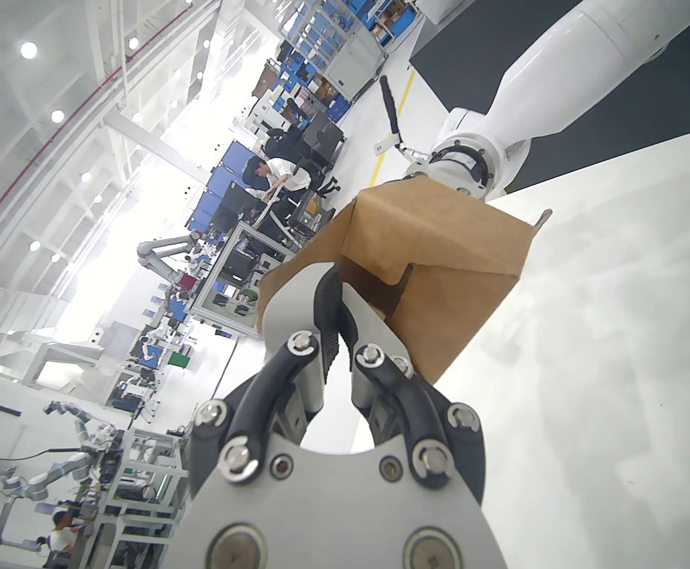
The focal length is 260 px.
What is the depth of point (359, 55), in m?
4.810
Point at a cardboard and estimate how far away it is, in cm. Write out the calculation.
Position in the image: (434, 257)
Edge pixels: (313, 238), (497, 305)
Size in the image = sqrt((497 - 313)**2 + (305 - 238)**2) = 196 px
Real size ~ 10.0 cm
Depth = focal length * real size / size in the image = 260 * 10.0 / 196 = 13.3 cm
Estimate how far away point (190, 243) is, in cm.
329.7
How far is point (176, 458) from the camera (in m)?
3.222
